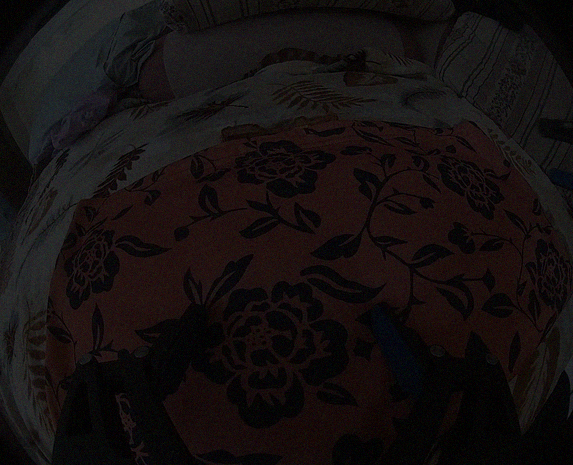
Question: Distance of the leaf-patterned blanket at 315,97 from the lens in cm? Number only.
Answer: 27.7

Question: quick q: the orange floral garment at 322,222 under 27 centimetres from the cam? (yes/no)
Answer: Yes

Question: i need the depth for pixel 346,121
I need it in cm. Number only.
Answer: 18.9

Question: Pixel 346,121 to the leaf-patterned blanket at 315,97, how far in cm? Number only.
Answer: 13.5

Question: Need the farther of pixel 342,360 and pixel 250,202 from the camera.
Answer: pixel 250,202

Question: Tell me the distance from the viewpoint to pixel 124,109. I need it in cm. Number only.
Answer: 35.2

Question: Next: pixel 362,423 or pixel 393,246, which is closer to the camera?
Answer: pixel 362,423

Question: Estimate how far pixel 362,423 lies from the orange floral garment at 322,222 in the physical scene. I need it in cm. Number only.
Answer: 11.2

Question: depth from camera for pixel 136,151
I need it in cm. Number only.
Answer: 24.9

